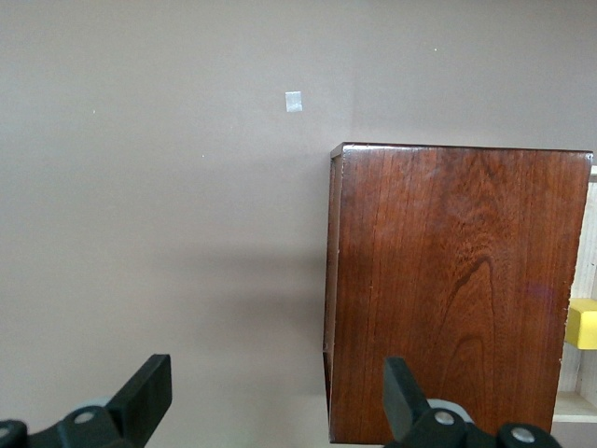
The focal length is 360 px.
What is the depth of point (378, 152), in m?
0.365
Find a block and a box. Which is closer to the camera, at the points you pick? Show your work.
Block: at (582, 324), depth: about 43.5 cm
Box: at (458, 280), depth: about 38.6 cm
Compare the depths: 38.6 < 43.5
Answer: box
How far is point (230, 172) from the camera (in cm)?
57.9
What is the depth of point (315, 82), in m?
0.556
